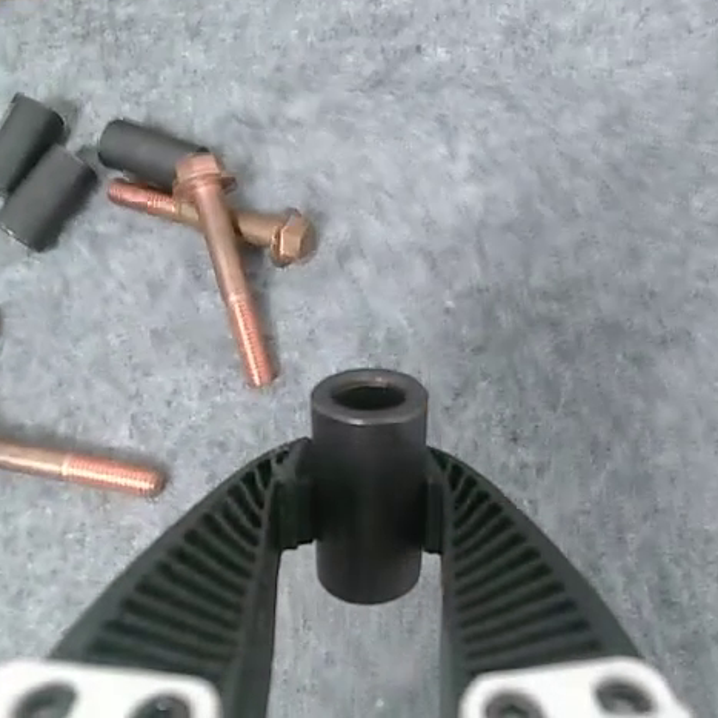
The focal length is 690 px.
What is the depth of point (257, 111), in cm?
25.5
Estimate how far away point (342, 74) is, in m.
0.26
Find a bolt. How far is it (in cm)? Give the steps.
Position in the image: (200, 179)
Edges: (194, 154), (244, 368)
Size in the image = √((244 − 194)² + (368 − 154)²) = 220 px
Physical size ≈ 7.1 cm
Depth = focal length × physical size ÷ size in the image = 690 × 7.1 ÷ 220 = 22.3 cm
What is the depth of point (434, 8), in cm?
26.1
